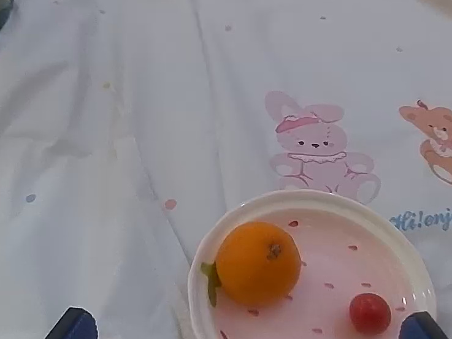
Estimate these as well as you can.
If you ran np.flipud on the photo, which side would the red cherry tomato at x=370, y=314 appear on, right or left?
Options: left | right
right
If this photo were rotated 90 degrees clockwise, would the red cherry tomato at x=370, y=314 be above or below the orange at x=257, y=263?
Options: below | above
below
The left gripper takes the orange at x=257, y=263 and the right gripper takes the red cherry tomato at x=370, y=314, both held across their width. Which gripper is opened further, left arm or right arm?
Options: right arm | left arm
left arm
Scanned at equal distance, which of the orange at x=257, y=263 or the red cherry tomato at x=370, y=314 would fill more pixels of a time-of-flight sensor's image?
Options: the red cherry tomato | the orange
the orange
